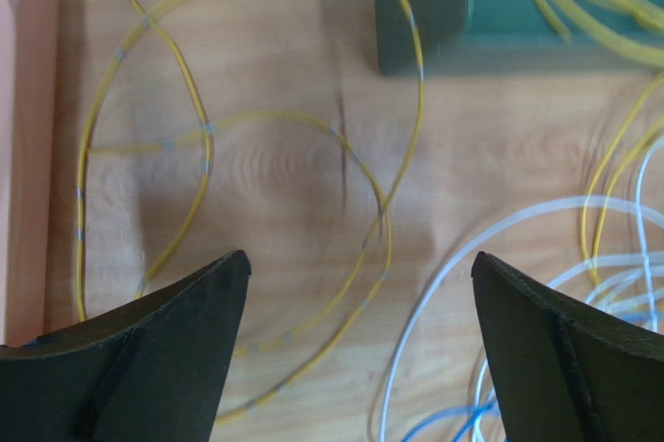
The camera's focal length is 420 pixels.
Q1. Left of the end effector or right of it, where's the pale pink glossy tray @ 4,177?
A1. Left, as far as I can tell.

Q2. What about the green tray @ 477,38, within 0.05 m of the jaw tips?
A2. No

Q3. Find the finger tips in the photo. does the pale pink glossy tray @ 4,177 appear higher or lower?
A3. In the photo, the pale pink glossy tray @ 4,177 appears higher than the finger tips.

